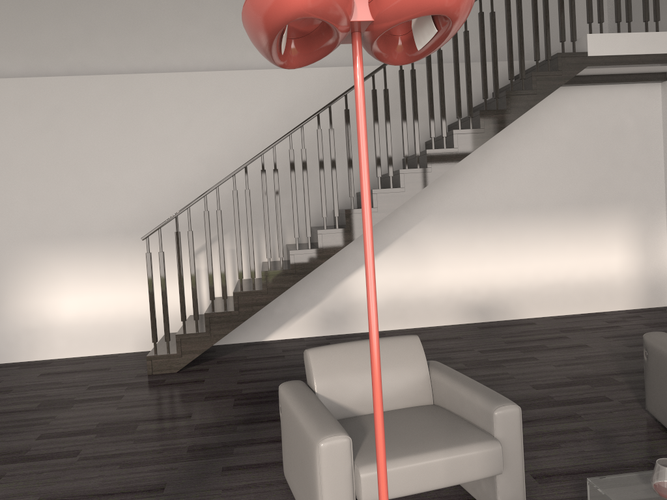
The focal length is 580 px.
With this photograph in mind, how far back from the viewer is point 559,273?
6.81m

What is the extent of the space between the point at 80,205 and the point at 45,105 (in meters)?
1.11

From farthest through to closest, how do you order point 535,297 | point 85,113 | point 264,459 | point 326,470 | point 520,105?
1. point 535,297
2. point 85,113
3. point 520,105
4. point 264,459
5. point 326,470

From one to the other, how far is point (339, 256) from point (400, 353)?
3.44m

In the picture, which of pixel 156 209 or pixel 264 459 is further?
pixel 156 209

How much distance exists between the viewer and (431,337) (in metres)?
6.12

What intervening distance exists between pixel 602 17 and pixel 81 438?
5.89 meters

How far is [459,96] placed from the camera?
5592 millimetres

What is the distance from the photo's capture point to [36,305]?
6.15 metres

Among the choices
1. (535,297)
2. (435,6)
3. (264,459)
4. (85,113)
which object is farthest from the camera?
(535,297)

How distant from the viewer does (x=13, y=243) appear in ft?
20.0

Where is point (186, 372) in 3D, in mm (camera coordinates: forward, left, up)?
(5357, 1363, -1341)

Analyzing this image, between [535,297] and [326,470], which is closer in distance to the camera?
[326,470]

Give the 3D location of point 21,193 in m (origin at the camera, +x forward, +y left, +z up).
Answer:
(6.10, 3.30, 0.37)

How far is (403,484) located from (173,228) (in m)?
4.57

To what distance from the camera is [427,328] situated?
259 inches

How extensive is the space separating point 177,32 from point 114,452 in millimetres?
5299

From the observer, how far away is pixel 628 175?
22.5ft

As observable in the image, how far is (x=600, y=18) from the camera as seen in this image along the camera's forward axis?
18.8ft

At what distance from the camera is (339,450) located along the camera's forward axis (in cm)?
230

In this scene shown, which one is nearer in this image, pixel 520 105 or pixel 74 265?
pixel 520 105

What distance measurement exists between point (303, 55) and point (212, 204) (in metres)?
5.47

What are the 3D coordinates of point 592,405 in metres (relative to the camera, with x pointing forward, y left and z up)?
(3.91, -1.75, -1.20)
